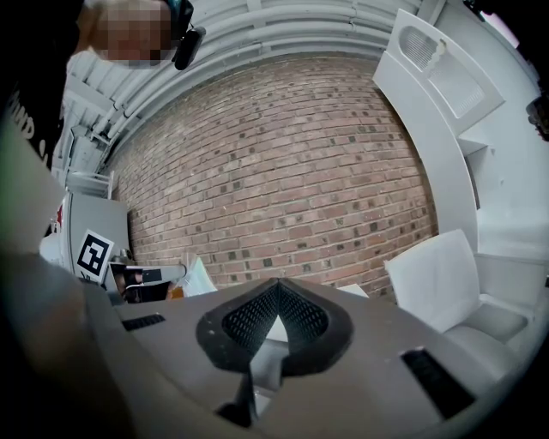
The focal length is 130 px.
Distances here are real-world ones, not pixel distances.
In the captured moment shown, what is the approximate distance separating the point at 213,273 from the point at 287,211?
0.53 meters

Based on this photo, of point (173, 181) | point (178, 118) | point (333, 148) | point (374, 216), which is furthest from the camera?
point (178, 118)

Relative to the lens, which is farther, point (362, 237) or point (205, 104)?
point (205, 104)

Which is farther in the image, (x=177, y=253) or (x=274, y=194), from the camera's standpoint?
(x=177, y=253)

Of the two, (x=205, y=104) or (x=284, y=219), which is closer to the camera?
(x=284, y=219)

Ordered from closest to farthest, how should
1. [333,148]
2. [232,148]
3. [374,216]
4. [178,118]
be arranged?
[374,216] < [333,148] < [232,148] < [178,118]

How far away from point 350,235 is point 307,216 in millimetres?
224

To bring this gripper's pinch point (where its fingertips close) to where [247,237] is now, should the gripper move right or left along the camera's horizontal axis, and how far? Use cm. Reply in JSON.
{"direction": "left", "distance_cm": 13.8}

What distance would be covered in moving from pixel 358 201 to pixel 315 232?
0.26m

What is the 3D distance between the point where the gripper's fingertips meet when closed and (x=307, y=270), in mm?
533

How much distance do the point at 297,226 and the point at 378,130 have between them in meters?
0.75

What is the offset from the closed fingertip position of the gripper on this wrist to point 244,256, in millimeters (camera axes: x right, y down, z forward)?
(-158, 148, 517)

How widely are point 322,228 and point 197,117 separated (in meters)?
1.15

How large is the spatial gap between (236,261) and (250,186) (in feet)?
1.28

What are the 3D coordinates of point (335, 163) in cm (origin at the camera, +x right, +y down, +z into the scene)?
(29.3, -26.7, 58.7)

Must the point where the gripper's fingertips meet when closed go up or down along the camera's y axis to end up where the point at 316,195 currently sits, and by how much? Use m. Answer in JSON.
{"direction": "up", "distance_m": 0.152}

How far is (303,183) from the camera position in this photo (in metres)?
0.60

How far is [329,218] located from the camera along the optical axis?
22.72 inches

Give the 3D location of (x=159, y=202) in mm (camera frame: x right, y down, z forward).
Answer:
(-844, -101, 739)

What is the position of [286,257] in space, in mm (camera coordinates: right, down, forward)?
(47, 193, 594)

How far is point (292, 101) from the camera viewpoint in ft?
2.11

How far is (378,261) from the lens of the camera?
0.53 metres

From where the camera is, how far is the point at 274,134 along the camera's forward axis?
0.64 m

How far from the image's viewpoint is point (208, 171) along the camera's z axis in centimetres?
68.4

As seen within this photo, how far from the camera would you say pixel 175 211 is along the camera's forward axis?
2.318ft

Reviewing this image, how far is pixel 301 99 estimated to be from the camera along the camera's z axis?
0.64 meters

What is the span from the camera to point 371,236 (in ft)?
1.78
